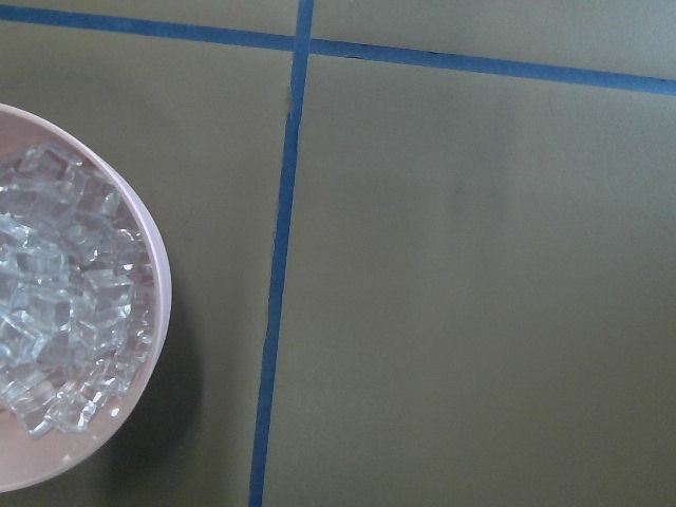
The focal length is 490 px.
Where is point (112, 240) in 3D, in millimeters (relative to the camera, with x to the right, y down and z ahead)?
(-130, -7, 280)

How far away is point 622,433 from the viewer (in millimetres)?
352

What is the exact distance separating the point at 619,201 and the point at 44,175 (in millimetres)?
370

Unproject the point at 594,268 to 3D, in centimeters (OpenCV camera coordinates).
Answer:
(17.9, 1.2, 34.3)

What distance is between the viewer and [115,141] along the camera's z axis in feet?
1.093

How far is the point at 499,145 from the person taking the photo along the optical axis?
0.336 meters

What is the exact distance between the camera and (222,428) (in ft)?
1.142

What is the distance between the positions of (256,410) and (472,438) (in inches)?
6.16

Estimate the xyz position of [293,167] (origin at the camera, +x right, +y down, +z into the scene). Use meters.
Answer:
(-0.032, -0.058, 0.336)

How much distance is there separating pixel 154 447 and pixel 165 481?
26mm

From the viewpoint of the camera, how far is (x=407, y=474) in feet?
1.155

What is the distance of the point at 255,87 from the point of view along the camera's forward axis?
332mm

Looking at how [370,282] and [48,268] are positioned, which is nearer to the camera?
[48,268]

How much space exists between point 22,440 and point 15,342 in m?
0.059

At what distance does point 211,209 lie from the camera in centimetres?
33.7

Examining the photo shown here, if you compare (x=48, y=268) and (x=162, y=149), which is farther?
(x=162, y=149)

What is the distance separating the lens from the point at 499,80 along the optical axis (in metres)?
0.333

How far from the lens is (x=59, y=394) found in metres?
0.294

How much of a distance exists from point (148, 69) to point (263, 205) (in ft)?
0.392

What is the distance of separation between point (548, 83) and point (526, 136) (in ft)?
0.126
